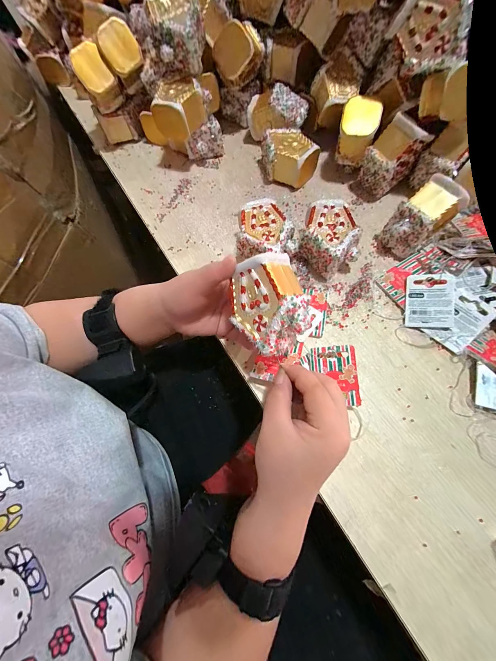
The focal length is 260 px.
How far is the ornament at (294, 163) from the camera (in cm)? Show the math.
Opposite edges: (292, 129), (292, 188)
True size ≈ 8.6 cm
Size in the image = 188 − 129 = 59 px
Depth = focal length × true size ÷ size in the image = 260 × 8.6 ÷ 59 = 37.9 cm
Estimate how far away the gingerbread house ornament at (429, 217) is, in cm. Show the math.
Opposite edges: (382, 249), (458, 183)
True size ≈ 11.8 cm
Size in the image = √((458 − 382)² + (249 − 183)²) = 101 px
Depth = focal length × true size ÷ size in the image = 260 × 11.8 ÷ 101 = 30.4 cm
